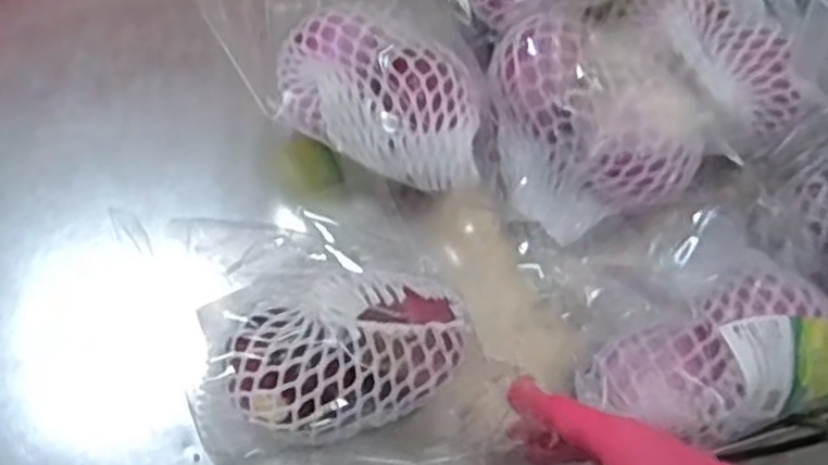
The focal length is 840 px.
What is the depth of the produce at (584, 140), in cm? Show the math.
Endpoints: (561, 11), (561, 243)
Real span: about 15.8 cm
Apparent span = 243 - 11 = 232 px
Depth = focal length * real span / apparent span = 840 * 15.8 / 232 = 57.2 cm
